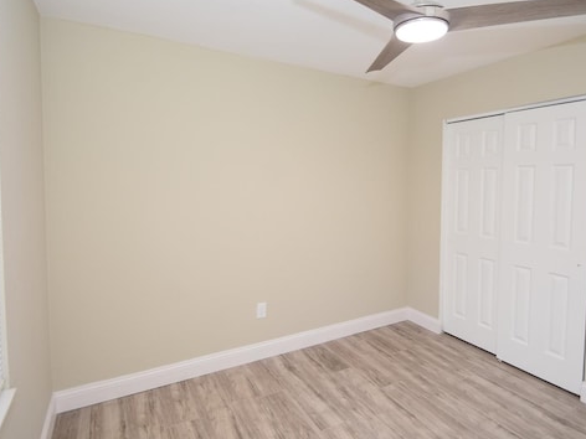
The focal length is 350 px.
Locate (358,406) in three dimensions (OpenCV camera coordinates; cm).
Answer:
(46, 128, 244)

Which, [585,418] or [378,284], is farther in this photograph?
[378,284]

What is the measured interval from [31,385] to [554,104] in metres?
3.69

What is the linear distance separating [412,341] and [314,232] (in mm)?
1423

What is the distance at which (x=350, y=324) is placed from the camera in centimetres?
356

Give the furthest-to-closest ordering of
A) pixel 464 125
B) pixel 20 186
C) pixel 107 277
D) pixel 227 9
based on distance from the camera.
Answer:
pixel 464 125 → pixel 107 277 → pixel 227 9 → pixel 20 186

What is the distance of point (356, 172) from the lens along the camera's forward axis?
3.50 metres

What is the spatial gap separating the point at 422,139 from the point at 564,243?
1.65 metres

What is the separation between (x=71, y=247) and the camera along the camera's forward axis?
8.00ft

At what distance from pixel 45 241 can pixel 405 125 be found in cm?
332

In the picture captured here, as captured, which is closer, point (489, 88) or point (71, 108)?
point (71, 108)

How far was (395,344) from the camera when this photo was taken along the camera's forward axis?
10.9ft

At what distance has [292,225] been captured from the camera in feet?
10.5

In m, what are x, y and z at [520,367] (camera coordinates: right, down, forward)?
(1.86, 1.21, 2.78)

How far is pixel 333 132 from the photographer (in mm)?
3333

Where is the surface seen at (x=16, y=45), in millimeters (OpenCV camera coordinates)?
(-1271, -811, 1703)

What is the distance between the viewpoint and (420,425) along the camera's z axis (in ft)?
7.29

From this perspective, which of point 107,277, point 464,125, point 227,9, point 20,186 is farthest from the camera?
point 464,125

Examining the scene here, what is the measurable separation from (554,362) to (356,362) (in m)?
1.50

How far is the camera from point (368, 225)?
11.9 feet

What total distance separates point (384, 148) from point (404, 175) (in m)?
0.40

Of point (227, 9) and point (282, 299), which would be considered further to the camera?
point (282, 299)

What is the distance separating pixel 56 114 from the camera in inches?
91.8
